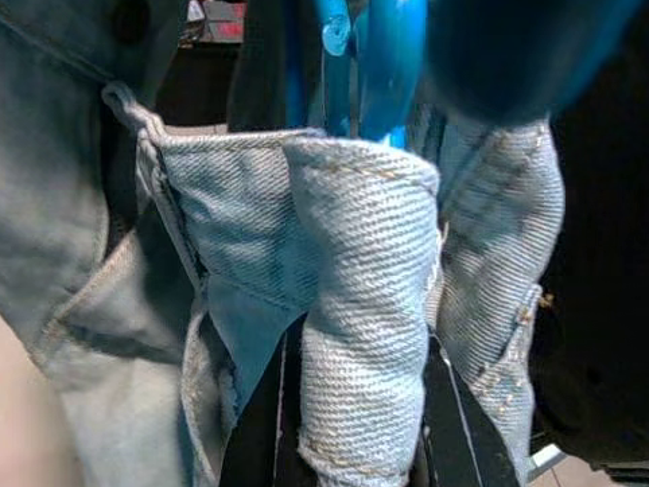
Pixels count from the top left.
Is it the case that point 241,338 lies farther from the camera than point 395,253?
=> Yes.
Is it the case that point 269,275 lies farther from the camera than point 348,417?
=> Yes.
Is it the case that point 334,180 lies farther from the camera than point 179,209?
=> No.
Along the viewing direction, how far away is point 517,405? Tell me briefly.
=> Roughly 10.8 centimetres.
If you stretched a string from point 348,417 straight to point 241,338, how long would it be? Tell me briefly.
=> About 6.6 centimetres apart.
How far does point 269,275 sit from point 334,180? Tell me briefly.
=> approx 4.9 centimetres
